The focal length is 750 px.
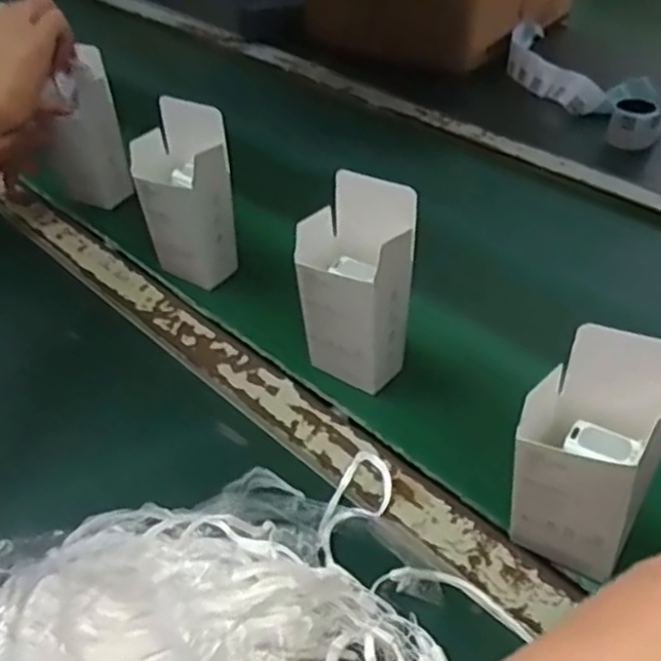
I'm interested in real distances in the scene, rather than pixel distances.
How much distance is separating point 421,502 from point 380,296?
13.9 cm

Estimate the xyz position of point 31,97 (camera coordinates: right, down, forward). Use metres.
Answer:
(-0.246, -0.191, 0.632)

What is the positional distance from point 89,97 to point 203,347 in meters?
0.297

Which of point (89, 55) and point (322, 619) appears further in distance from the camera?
point (89, 55)

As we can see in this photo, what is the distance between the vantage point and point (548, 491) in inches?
16.35

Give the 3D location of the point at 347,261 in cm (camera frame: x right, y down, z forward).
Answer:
(1.2, -4.9, 53.8)

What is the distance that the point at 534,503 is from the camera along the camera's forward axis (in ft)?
1.387

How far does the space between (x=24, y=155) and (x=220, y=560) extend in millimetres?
556

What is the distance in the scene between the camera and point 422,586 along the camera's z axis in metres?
0.430

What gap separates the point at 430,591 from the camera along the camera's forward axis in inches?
16.94

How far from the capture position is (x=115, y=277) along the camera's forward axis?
27.09 inches

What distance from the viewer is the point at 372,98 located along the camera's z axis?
97.6 cm

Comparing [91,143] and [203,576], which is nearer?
[203,576]

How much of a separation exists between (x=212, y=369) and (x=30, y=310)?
190mm

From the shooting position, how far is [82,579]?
38.7 cm

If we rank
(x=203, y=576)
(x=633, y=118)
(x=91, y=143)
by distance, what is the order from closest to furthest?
1. (x=203, y=576)
2. (x=91, y=143)
3. (x=633, y=118)

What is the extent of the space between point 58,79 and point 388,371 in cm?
43.6

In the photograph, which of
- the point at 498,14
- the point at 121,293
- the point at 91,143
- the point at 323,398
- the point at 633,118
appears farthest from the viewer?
the point at 498,14

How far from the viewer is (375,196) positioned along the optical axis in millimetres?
508

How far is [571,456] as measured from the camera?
15.65 inches

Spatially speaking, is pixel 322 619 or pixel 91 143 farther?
pixel 91 143

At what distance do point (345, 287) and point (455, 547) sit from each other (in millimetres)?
193

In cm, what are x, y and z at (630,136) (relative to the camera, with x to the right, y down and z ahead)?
(32.9, -21.2, 83.3)
